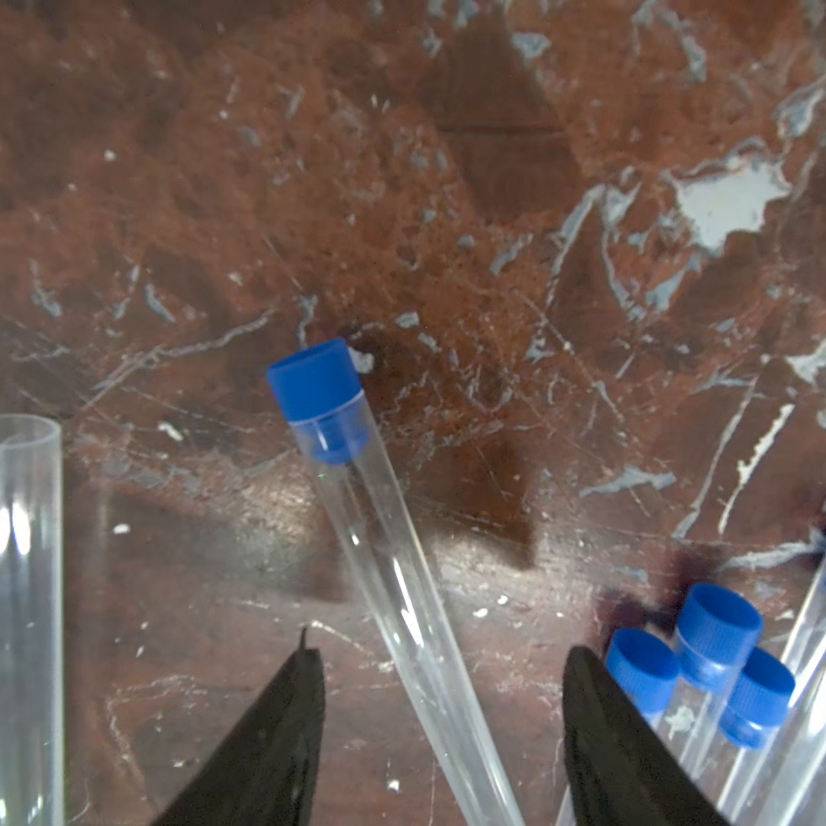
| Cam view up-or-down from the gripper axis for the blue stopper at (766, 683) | Down |
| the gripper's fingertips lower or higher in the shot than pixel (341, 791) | Higher |
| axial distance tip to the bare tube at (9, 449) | 1.8 cm |
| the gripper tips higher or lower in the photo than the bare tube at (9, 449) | Lower |
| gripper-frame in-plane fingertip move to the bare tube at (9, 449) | Left by 8.7 cm, up by 3.9 cm |
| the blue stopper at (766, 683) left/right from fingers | Right by 7.8 cm |
